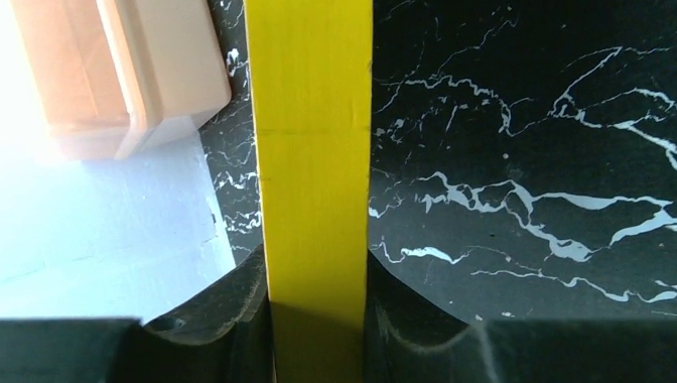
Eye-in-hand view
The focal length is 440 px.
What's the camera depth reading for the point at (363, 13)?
About 2.9 in.

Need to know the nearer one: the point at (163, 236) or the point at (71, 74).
The point at (71, 74).

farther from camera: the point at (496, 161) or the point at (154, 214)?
The point at (154, 214).

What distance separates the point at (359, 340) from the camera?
About 3.9 in.

